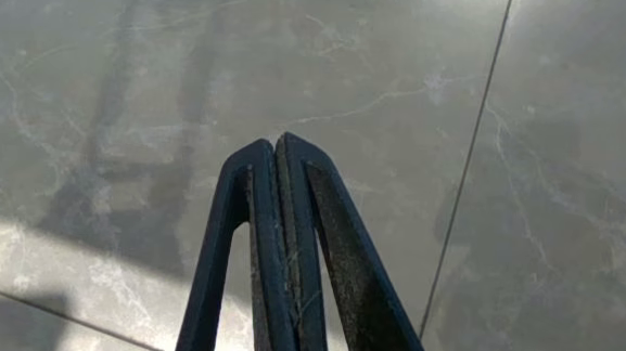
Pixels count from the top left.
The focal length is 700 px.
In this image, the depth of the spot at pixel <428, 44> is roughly 81.0 centimetres.
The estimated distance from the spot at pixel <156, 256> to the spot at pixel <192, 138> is 13.7 centimetres.
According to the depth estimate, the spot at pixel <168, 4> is 81.6 centimetres from the camera.
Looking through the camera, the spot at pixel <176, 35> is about 80.2 centimetres away.
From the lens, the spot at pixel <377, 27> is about 81.7 centimetres away.
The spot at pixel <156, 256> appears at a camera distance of 70.6 centimetres.
